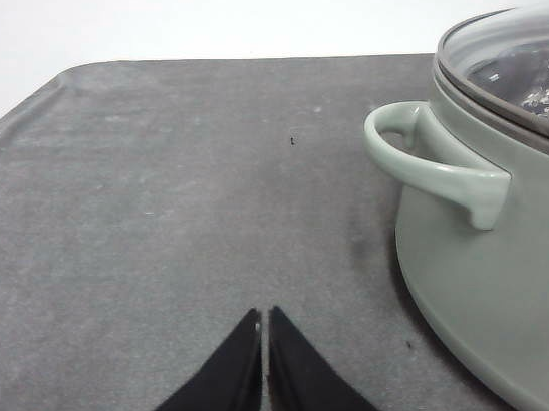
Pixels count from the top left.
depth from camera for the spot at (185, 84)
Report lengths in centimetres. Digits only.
64.7

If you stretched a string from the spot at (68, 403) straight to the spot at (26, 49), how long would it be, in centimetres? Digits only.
65.7

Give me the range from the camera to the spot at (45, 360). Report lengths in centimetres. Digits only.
25.8

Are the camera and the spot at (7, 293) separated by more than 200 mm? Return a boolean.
True

